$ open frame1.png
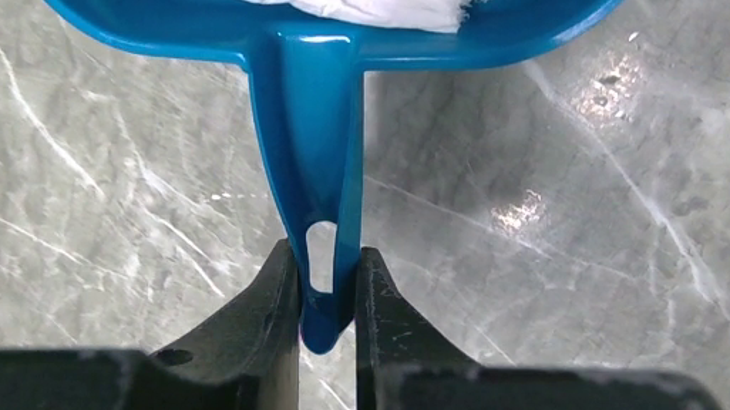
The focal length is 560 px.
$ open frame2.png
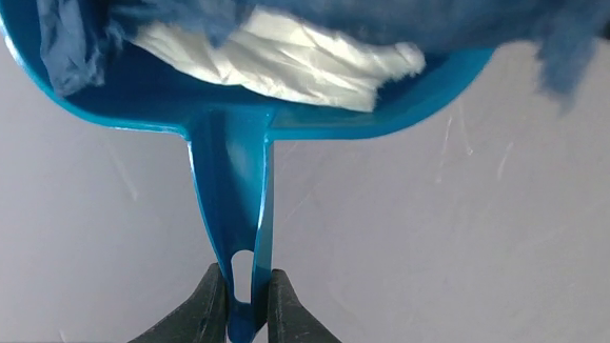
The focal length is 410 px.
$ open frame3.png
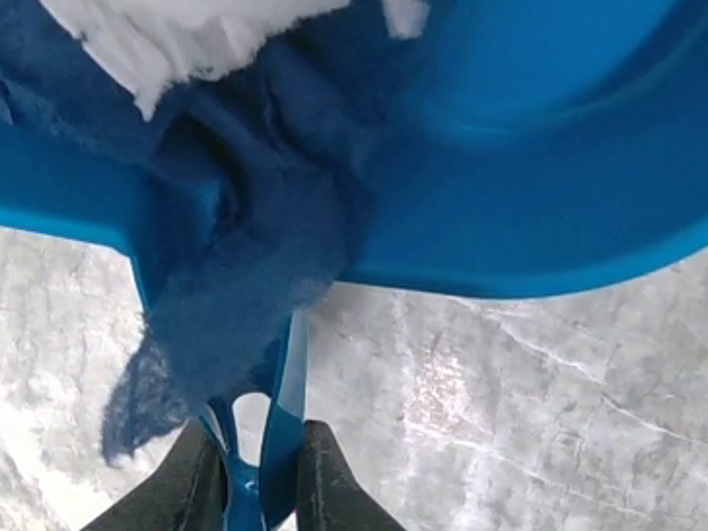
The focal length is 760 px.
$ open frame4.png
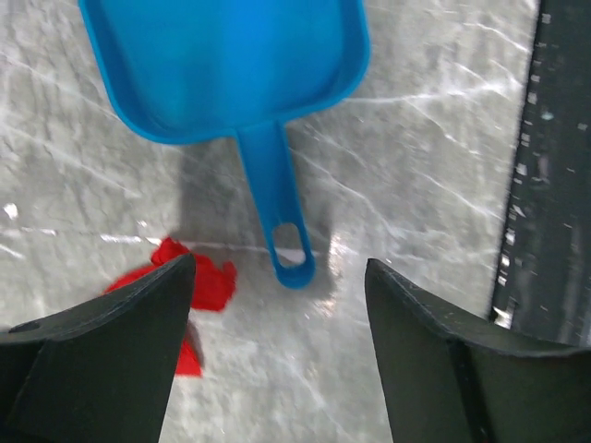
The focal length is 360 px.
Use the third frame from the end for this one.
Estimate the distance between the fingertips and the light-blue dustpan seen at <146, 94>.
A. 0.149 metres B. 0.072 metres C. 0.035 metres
B.
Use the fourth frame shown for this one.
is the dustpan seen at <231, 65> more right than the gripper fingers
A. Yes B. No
B.
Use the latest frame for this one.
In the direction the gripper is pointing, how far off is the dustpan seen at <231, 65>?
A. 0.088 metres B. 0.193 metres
A.
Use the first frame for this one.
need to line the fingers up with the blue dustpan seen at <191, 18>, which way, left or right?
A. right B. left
B.
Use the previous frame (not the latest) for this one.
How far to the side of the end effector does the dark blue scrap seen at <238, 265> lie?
0.002 metres left.
